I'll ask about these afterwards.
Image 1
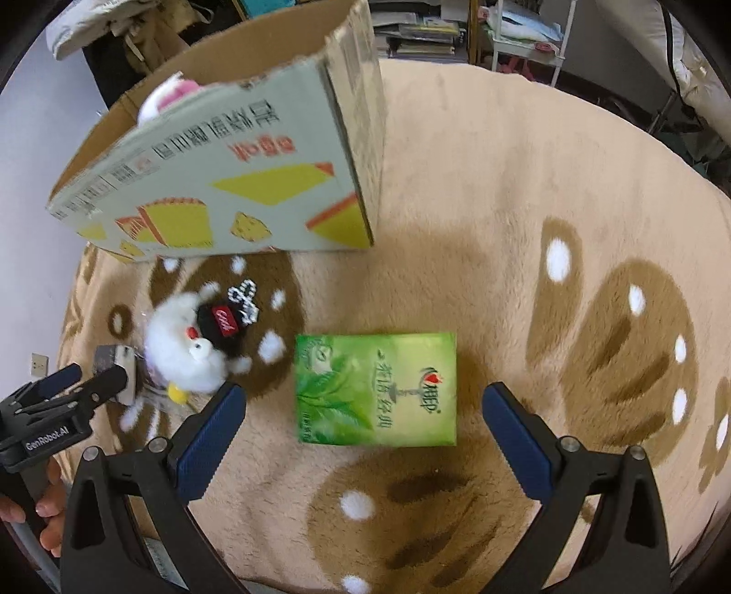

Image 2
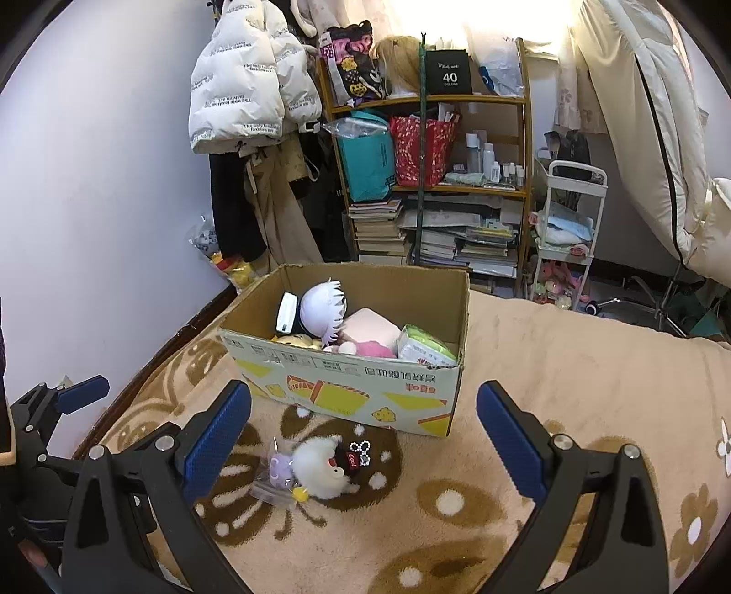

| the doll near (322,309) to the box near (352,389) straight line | 10.9 centimetres |
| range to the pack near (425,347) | 24.7 centimetres |
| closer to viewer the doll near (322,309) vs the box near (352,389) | The box |
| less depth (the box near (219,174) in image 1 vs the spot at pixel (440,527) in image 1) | The box near (219,174) in image 1 |
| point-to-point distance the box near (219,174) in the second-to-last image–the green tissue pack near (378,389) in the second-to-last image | 11.4 centimetres |
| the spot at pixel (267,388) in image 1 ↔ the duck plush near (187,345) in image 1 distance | 5.3 centimetres |
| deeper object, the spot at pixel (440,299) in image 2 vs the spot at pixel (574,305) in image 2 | The spot at pixel (574,305) in image 2 |
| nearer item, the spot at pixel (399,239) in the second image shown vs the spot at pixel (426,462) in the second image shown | The spot at pixel (426,462) in the second image shown |
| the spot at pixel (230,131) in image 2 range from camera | 59.4 centimetres |
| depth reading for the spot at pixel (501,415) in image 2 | 8.4 centimetres |
